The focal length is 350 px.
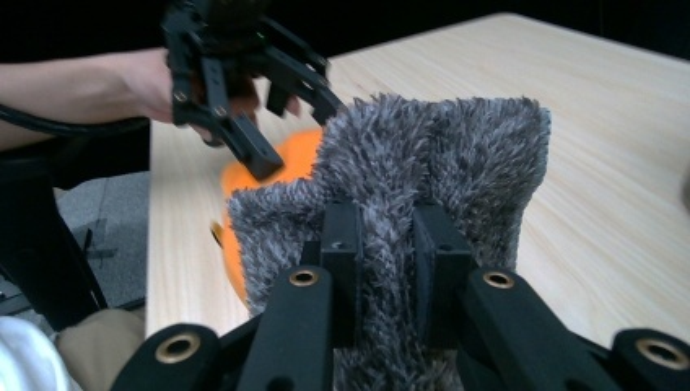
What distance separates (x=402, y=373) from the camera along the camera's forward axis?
82 millimetres

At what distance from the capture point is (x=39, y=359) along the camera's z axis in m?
0.28

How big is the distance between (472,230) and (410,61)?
462mm

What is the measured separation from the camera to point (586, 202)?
0.26 m

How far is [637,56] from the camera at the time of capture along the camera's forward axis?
0.43 m

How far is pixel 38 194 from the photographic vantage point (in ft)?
1.22

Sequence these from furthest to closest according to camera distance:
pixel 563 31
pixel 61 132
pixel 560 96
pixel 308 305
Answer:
pixel 563 31 > pixel 560 96 > pixel 61 132 > pixel 308 305

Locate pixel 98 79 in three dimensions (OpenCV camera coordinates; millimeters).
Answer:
(-187, -90, 267)

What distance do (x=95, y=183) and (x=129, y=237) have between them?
1.616 ft

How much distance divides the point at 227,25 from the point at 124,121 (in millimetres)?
142

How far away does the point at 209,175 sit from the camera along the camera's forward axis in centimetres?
34.9

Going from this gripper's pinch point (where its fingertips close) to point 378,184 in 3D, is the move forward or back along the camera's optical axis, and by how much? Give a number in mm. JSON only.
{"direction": "back", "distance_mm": 25}

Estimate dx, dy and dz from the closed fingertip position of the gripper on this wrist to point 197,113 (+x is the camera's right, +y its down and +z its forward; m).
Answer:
(-0.092, -0.055, 0.087)

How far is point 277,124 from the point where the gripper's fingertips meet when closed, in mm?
323

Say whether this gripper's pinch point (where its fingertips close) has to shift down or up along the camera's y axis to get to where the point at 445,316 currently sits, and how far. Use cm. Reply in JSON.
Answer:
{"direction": "down", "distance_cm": 1.7}

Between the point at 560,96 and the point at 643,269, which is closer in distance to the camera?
the point at 643,269

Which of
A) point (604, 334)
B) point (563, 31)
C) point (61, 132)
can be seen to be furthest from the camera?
point (563, 31)

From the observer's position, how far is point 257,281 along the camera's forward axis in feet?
0.30

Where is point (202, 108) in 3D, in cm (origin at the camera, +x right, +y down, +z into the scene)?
(-8.0, -5.0, 19.9)

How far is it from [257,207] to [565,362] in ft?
0.23

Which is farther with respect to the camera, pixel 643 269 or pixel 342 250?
pixel 643 269

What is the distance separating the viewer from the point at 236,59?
23.3 cm

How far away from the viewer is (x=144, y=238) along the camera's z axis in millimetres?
1309

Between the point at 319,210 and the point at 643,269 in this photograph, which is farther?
the point at 643,269

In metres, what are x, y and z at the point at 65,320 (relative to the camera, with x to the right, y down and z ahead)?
(-0.379, 0.168, 0.477)

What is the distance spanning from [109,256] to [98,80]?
122.4 centimetres

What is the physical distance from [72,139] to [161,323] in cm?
23.3
